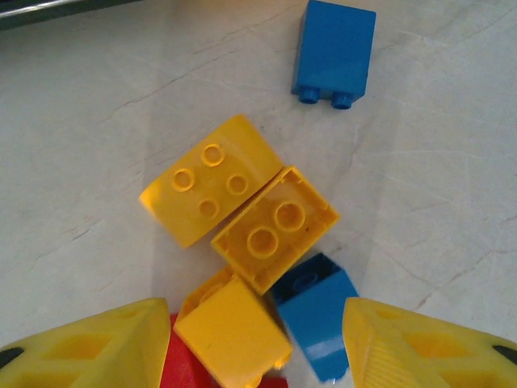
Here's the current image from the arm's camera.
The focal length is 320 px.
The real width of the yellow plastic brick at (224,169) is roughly 3.1 cm.
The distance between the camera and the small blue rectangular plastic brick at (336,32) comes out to 14.0 cm.
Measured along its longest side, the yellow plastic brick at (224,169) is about 5.9 cm.
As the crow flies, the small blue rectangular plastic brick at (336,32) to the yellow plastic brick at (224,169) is 7.9 cm.
